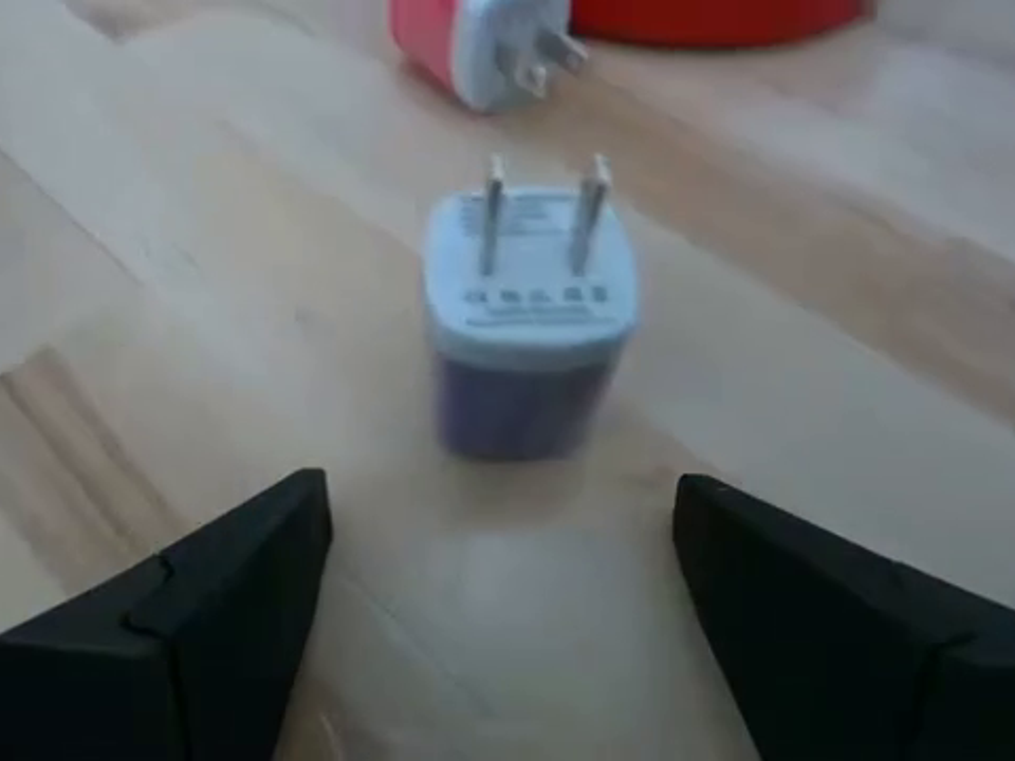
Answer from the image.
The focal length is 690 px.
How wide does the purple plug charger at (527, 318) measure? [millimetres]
28 mm
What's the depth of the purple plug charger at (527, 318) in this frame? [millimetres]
89 mm
